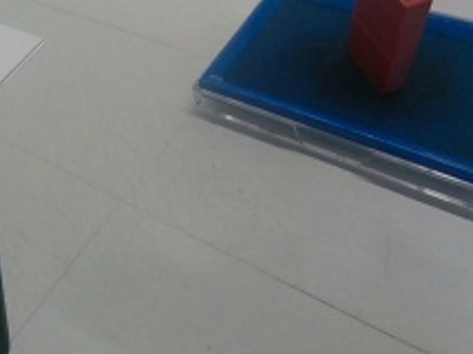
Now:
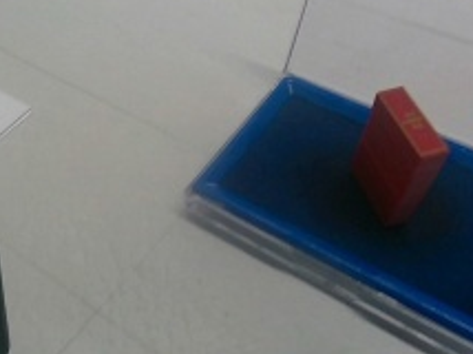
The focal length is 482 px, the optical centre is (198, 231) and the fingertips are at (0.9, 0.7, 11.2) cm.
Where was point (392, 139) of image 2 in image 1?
[378, 0]
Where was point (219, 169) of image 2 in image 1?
[223, 63]
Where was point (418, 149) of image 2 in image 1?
[403, 0]
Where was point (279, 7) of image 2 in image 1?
out of view
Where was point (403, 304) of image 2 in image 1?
[405, 159]
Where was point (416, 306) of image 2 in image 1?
[417, 158]
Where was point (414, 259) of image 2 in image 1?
[412, 120]
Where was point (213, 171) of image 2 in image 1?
[217, 65]
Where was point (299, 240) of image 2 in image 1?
[303, 115]
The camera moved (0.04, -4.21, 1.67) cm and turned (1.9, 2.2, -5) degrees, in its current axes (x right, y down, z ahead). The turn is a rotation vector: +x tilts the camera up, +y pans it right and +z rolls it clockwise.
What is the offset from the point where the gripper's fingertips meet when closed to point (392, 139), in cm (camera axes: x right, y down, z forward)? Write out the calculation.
Same point in image 1: (378, 0)
Lens distortion: small
Without the rotation = (378, 0) rotated by (-1.9, -2.2, 5) degrees = (373, 38)
Shift in y = 38 - 139 = -101 px
Pixels from centre = 38 - 231 = -193 px
Depth = (focal length × move down - pixels from centre × move ahead) / shift = (482 × (-4.21) - (-193) × 1.67) / (-101) = (-2029.22 - (-322.31)) / (-101) = -1706.91 / (-101) = 16.9 cm
Right of the camera = (x - centre x) × depth / focal length = (392 - 198) × 16.9 / 482 = 6.8 cm
Down from the camera = (y - centre y) × depth / focal length = (139 - 231) × 16.9 / 482 = -3.2 cm
Offset = (right, down, depth) - fingertips = (6.8, -3.2, 16.9) - (0.9, 0.7, 11.2) = (5.9, -3.9, 5.7) cm
Would closing now pinch that exact spot? no
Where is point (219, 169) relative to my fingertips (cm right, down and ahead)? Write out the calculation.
Same point in image 1: (223, 63)
Lens distortion: small
Without the rotation = (223, 63) rotated by (-1.9, -2.2, 5) degrees = (218, 83)
Shift in y = 83 - 169 = -86 px
Pixels from centre = 83 - 231 = -148 px
Depth = (focal length × move down - pixels from centre × move ahead) / shift = (482 × (-4.21) - (-148) × 1.67) / (-86) = (-2029.22 - (-247.16)) / (-86) = -1782.06 / (-86) = 20.7 cm
Right of the camera = (x - centre x) × depth / focal length = (219 - 198) × 20.7 / 482 = 0.9 cm
Down from the camera = (y - centre y) × depth / focal length = (169 - 231) × 20.7 / 482 = -2.7 cm
Offset = (right, down, depth) - fingertips = (0.9, -2.7, 20.7) - (0.9, 0.7, 11.2) = (0.0, -3.4, 9.5) cm
Would closing now pinch that exact spot? no
